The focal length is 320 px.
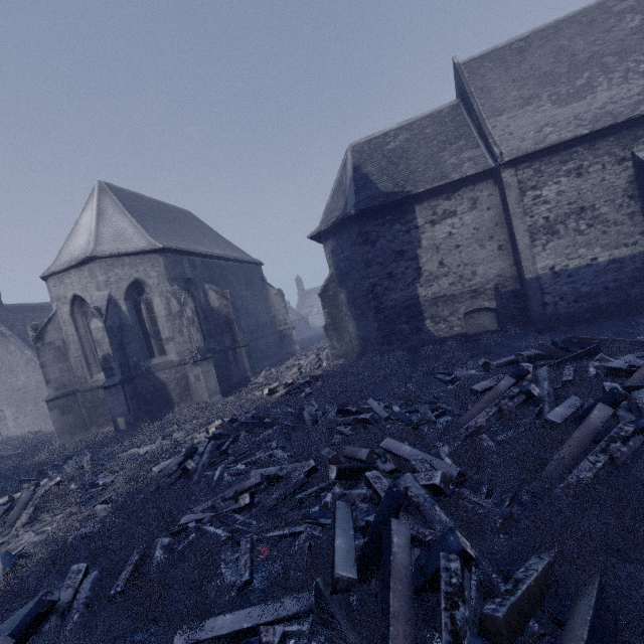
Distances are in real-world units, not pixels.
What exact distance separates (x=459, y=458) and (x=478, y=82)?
17527mm

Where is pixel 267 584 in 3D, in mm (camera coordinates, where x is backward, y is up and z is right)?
(-3682, -2997, -627)

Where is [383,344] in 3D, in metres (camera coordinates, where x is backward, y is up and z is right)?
(-15.67, -1.10, 3.01)

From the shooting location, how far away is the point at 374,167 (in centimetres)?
1608

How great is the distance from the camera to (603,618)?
237 cm

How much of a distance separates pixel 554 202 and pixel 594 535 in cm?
1309

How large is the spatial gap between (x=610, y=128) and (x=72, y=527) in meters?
19.5

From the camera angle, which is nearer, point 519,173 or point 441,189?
point 519,173

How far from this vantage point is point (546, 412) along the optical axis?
5910mm

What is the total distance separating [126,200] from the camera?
54.7 feet

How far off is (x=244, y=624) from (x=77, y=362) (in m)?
14.9

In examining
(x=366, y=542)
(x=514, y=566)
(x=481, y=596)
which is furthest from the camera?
(x=366, y=542)

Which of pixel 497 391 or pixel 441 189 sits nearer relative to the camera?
pixel 497 391

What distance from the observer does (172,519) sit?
555cm

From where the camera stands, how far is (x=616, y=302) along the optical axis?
479 inches

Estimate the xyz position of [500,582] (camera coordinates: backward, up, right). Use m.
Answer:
(-2.87, -2.32, 1.59)

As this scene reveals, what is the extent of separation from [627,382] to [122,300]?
1635 cm

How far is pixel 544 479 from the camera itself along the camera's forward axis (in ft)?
13.5

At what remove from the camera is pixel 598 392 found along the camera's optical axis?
573cm

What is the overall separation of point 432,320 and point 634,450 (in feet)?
35.9

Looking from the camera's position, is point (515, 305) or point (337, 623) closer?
point (337, 623)

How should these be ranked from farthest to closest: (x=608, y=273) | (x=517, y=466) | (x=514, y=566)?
(x=608, y=273) → (x=517, y=466) → (x=514, y=566)

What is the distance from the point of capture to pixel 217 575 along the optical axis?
4.11 metres
